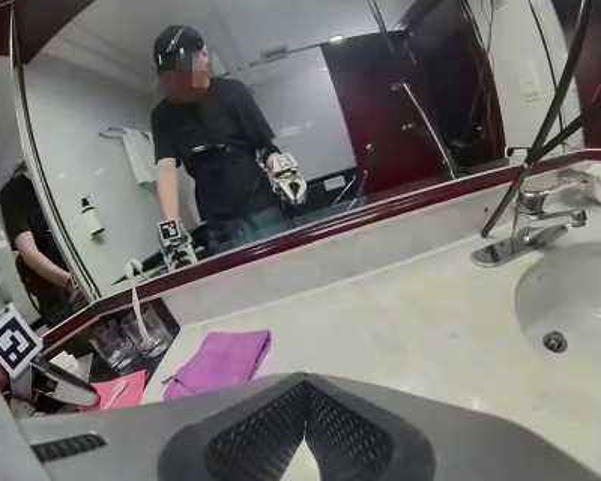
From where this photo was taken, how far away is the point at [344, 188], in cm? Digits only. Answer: 259.6
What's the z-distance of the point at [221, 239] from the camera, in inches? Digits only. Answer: 42.8
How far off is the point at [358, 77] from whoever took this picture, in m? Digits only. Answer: 1.483
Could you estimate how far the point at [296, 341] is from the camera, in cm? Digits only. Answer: 33.4
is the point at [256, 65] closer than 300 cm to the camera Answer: yes
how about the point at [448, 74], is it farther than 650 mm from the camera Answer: yes
